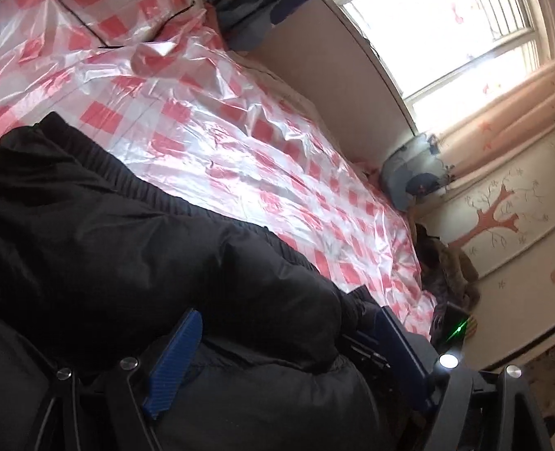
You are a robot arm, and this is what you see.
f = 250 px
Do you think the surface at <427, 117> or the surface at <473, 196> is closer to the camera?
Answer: the surface at <427, 117>
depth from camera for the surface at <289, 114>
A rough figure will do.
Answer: 753 millimeters
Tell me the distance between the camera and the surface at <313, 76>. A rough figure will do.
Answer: 897 millimeters
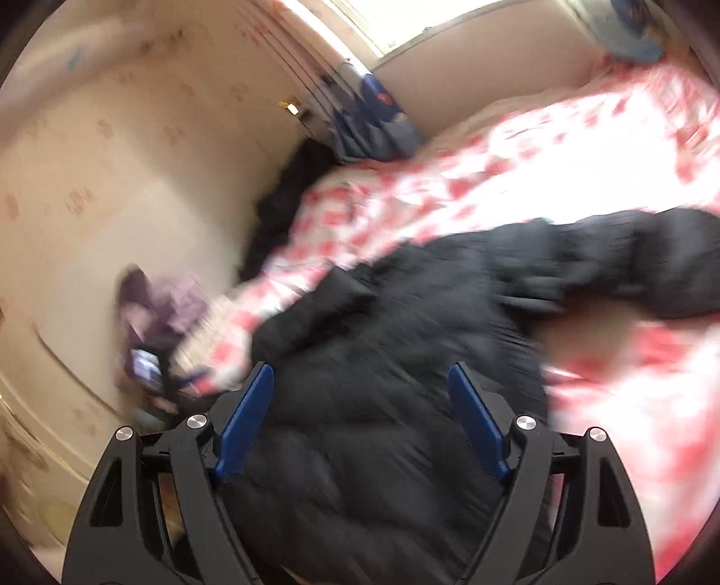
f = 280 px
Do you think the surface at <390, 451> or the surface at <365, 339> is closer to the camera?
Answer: the surface at <390, 451>
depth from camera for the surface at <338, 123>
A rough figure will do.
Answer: 940 millimeters
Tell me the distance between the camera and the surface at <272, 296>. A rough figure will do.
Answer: 728 millimeters
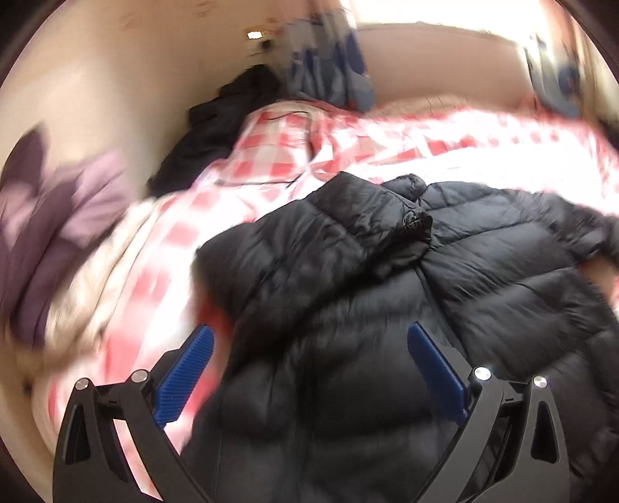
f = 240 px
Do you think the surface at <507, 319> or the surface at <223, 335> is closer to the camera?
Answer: the surface at <507, 319>
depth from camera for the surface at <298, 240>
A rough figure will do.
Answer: 270 millimeters
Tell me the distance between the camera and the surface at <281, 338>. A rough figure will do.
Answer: 223 millimeters
